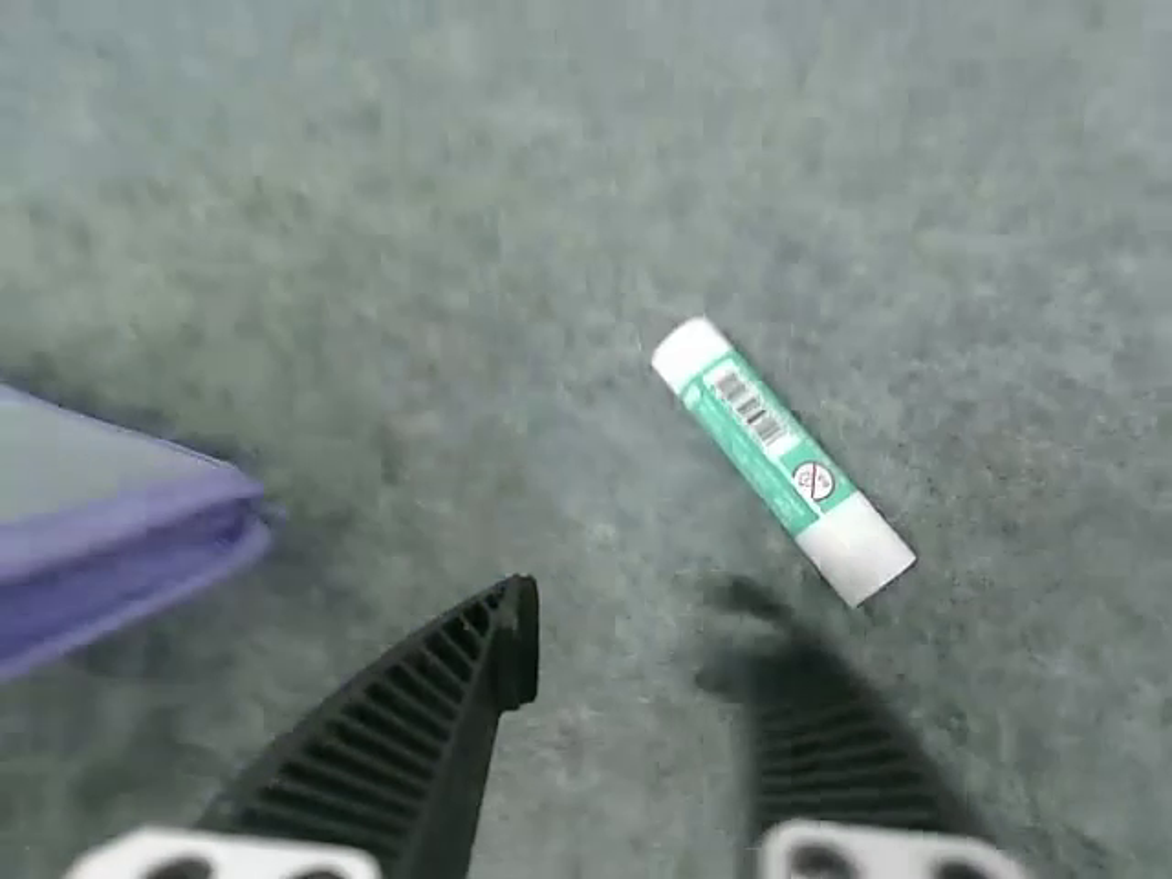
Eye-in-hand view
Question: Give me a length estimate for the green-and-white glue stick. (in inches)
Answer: 3.3 inches

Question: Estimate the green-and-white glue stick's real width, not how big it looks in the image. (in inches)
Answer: 0.8 inches

